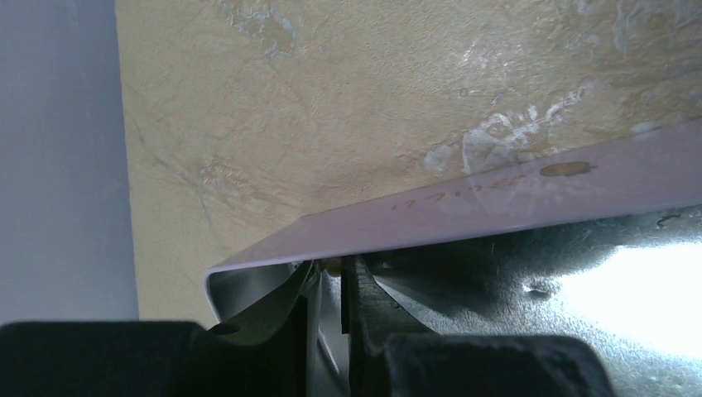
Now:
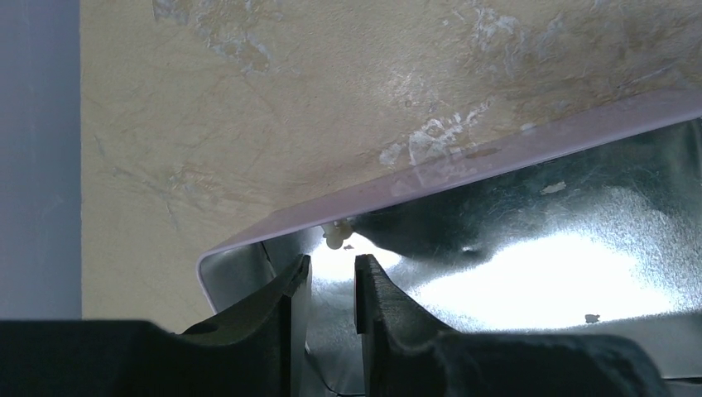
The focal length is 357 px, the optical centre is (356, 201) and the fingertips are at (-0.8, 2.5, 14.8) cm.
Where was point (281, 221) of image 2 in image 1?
[296, 237]
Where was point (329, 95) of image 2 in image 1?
[363, 81]
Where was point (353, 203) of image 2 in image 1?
[383, 229]
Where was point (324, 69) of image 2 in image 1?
[358, 47]
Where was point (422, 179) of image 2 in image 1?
[479, 195]
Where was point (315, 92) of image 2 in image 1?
[347, 77]
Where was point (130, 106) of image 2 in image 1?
[162, 93]
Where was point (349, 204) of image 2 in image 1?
[377, 230]
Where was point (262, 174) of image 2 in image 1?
[290, 174]
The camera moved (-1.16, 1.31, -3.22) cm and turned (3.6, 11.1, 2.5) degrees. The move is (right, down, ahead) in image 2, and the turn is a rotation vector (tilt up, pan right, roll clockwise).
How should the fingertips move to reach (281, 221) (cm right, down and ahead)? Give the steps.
Match in image 1: (296, 237)
Lens distortion: small
With the camera's turn undone = (296, 237) rotated by (-3.6, -11.1, -2.5) degrees = (223, 267)
Disparity in x = 223 - 281 = -58 px
Pixels from centre = 223 - 356 = -133 px
Depth = (focal length * move right - pixels from centre * move ahead) / disparity = (357 * (-1.16) - (-133) * (-3.22)) / (-58) = (-414.12 - 428.26) / (-58) = -842.38 / (-58) = 14.5 cm
Right of the camera = (x - centre x) * depth / focal length = (281 - 356) * 14.5 / 357 = -3.0 cm
Down from the camera = (y - centre y) * depth / focal length = (221 - 201) * 14.5 / 357 = 0.8 cm
From the fingertips = (right, down, depth) - fingertips = (-3.0, 0.8, 14.5) - (-0.8, 2.5, 14.8) = (-2.2, -1.7, -0.3) cm
Between the fingers? maybe
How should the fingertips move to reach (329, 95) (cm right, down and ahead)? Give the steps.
Match in image 1: (363, 81)
Lens distortion: small
With the camera's turn undone = (363, 81) rotated by (-3.6, -11.1, -2.5) degrees = (289, 105)
Disparity in x = 289 - 329 = -40 px
Pixels from centre = 289 - 356 = -67 px
Depth = (focal length * move right - pixels from centre * move ahead) / disparity = (357 * (-1.16) - (-67) * (-3.22)) / (-40) = (-414.12 - 215.74) / (-40) = -629.86 / (-40) = 15.7 cm
Right of the camera = (x - centre x) * depth / focal length = (329 - 356) * 15.7 / 357 = -1.2 cm
Down from the camera = (y - centre y) * depth / focal length = (95 - 201) * 15.7 / 357 = -4.7 cm
From the fingertips = (right, down, depth) - fingertips = (-1.2, -4.7, 15.7) - (-0.8, 2.5, 14.8) = (-0.4, -7.2, 0.9) cm
Between the fingers? no
